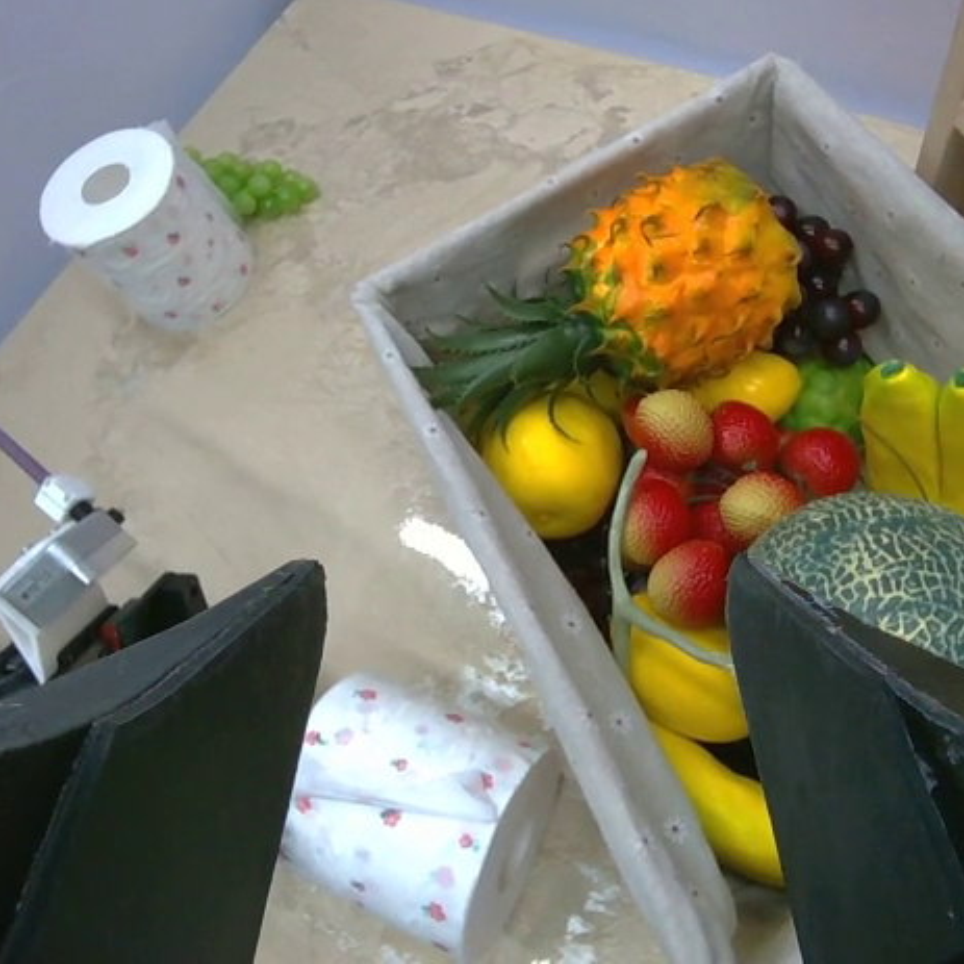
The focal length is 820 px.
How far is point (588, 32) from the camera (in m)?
0.698
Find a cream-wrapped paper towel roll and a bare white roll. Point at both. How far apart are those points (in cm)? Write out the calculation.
Cream-wrapped paper towel roll: at (419, 813), depth ≈ 37.3 cm
Bare white roll: at (165, 240), depth ≈ 58.7 cm
Offset in the image plane ≈ 38.8 cm
Depth offset = 58.7 − 37.3 = 21.4 cm
Straight-line distance = √(offset in the image plane² + depth offset²) = √(38.8² + 21.4²) = 44.3 cm
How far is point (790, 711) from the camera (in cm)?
11.2
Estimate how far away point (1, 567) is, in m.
0.614
